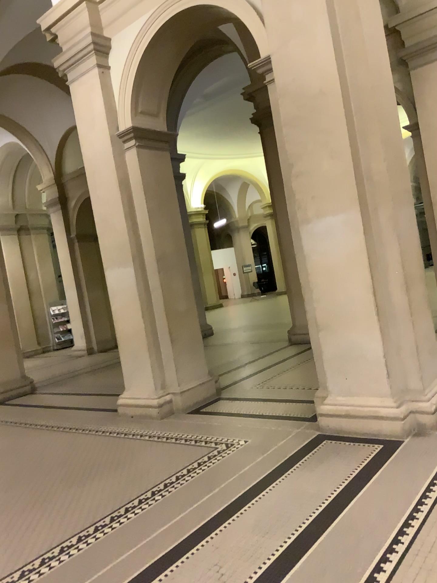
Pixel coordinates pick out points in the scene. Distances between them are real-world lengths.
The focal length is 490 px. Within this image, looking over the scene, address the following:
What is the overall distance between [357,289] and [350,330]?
340mm

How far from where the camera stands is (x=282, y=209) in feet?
14.1

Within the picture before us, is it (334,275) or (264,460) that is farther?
(334,275)

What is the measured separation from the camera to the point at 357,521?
258 cm

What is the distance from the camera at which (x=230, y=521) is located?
9.27 feet

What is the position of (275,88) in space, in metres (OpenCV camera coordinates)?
(0.48, -1.63, 4.02)

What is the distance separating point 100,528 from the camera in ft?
9.91

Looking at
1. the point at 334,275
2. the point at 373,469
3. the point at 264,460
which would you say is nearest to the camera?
the point at 373,469

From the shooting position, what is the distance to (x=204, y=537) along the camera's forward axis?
8.85 ft

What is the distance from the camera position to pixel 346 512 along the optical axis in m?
2.69

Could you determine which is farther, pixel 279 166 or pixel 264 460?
pixel 279 166

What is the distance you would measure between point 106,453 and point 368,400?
2358 millimetres

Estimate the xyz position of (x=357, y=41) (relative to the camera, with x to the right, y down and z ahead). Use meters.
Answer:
(1.10, -1.92, 3.82)

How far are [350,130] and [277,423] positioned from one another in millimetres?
2598

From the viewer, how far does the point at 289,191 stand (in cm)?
415

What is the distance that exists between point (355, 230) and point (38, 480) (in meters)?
3.28

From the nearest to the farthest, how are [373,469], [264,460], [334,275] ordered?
[373,469] → [264,460] → [334,275]

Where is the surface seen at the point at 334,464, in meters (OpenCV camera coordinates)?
(0.81, 1.24, 3.35)

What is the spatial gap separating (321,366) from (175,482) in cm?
151

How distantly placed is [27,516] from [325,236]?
3006 mm

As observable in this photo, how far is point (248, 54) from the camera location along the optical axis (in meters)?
4.33

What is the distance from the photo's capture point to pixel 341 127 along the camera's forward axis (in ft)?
12.2
